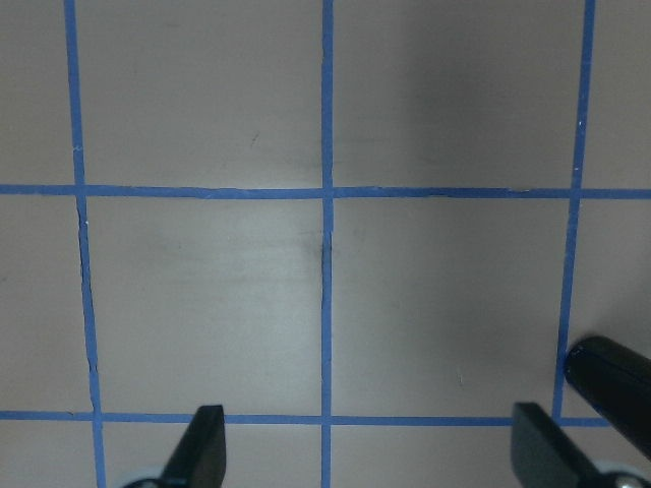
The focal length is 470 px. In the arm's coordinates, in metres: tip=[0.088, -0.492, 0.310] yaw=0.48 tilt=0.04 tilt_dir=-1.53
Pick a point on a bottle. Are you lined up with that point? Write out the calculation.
Bottle: at (614, 382)
Spot straight below the gripper: (345, 260)
Error right in the image ≈ 0.232 m
Error up in the image ≈ -0.100 m
Image right, in the arm's axes = (cos(yaw), sin(yaw)) = (cos(0.48), sin(0.48)) = (0.887, 0.462)
Image up, in the arm's axes = (-sin(yaw), cos(yaw)) = (-0.462, 0.887)
Move = error right * image right + error up * image up = 0.232 * (0.887, 0.462) + (-0.100) * (-0.462, 0.887) = (0.252, 0.018) m
Target = tip + move = (0.088, -0.492) + (0.252, 0.018) = (0.340, -0.474) m
Length of the move = sqrt(0.252^2 + 0.018^2) = 0.253 m
Lined up (within 0.02 m)? 0.253 >= 0.02, so no
